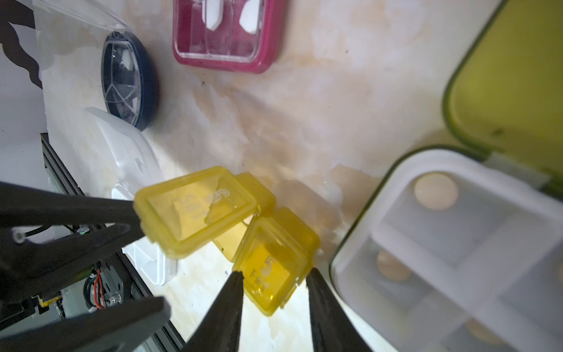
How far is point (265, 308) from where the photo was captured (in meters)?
0.09

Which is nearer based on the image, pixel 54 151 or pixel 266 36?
pixel 266 36

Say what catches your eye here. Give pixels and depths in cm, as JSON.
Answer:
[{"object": "navy round pillbox", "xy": [128, 82], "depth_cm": 15.4}]

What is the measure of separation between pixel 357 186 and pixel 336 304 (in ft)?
0.14

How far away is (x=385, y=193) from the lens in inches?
2.74

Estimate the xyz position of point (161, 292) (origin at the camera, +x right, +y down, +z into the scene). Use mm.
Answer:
(-125, 122, 214)

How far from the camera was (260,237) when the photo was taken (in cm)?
9.4

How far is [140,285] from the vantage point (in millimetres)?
242

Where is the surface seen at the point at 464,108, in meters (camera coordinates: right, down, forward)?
(0.059, -0.019, 0.062)

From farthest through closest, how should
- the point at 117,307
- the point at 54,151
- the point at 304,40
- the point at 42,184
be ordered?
the point at 42,184 > the point at 54,151 > the point at 304,40 > the point at 117,307

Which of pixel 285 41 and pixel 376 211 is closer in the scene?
pixel 376 211

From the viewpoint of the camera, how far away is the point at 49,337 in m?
0.06

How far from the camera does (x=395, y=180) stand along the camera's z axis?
0.07 metres

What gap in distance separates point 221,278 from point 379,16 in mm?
170

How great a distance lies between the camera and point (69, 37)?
0.25 metres

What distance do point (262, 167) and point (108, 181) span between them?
9.66 inches

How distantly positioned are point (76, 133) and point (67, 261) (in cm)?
29.7

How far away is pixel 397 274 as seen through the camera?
8.2cm
